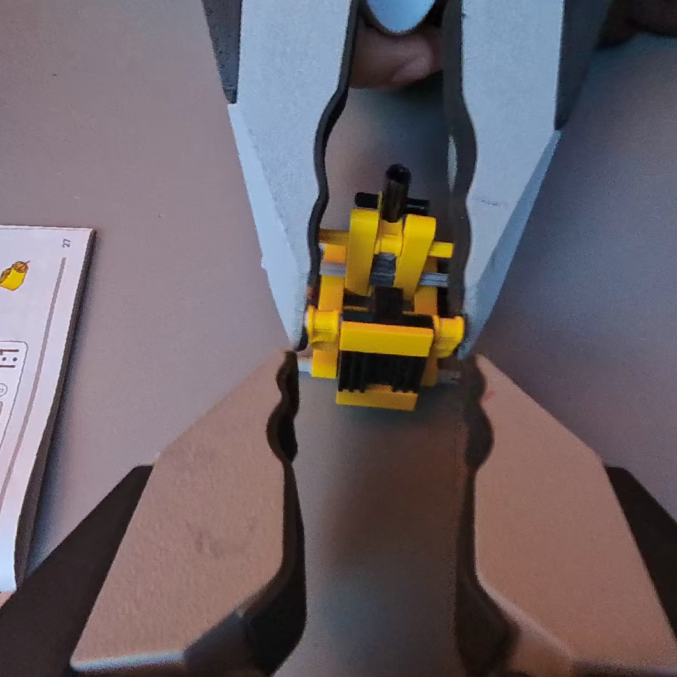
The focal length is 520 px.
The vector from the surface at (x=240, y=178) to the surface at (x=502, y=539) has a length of 177mm.
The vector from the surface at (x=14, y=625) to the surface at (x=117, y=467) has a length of 96mm.
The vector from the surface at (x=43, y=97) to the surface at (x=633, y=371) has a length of 248mm.
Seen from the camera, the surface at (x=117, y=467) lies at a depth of 158mm.
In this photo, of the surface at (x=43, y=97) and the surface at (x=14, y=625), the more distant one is the surface at (x=43, y=97).
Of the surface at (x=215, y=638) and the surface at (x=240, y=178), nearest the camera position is the surface at (x=215, y=638).
